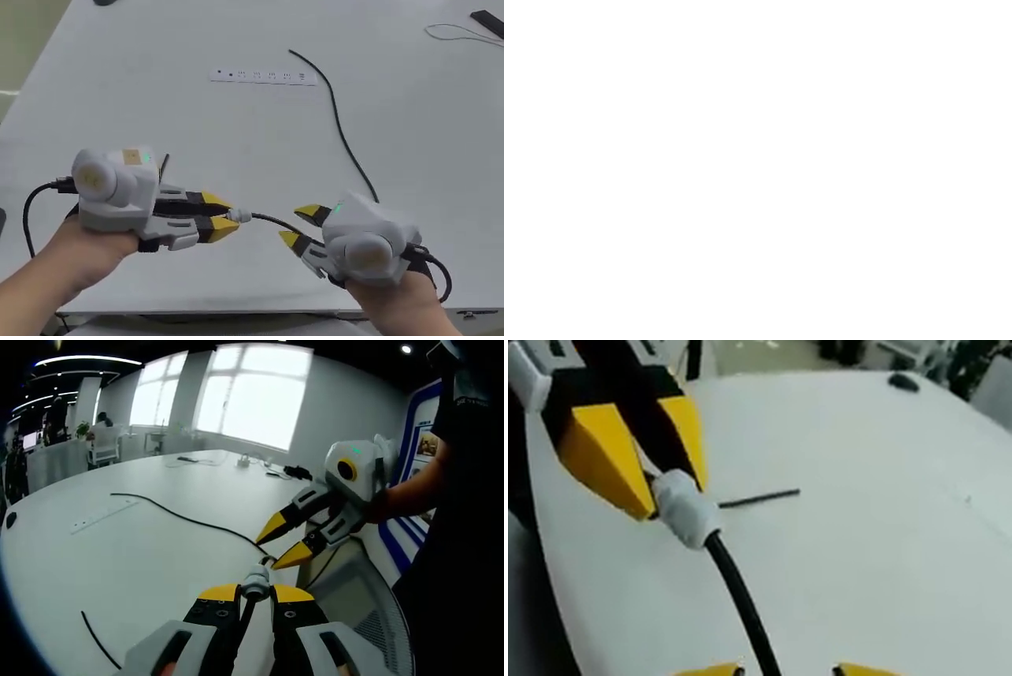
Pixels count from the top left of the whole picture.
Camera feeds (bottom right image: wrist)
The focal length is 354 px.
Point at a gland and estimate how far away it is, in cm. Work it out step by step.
Position in the image: (678, 506)
Edge pixels: (667, 525), (700, 492)
Size in pixels = sqrt((700 - 667)**2 + (525 - 492)**2) = 47 px
Actual size ~ 1.7 cm
Distance from the camera = focal length * actual size / size in pixels = 354 * 1.7 / 47 = 12.8 cm
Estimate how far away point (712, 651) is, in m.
0.269
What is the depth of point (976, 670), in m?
0.290
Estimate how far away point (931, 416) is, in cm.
81.7
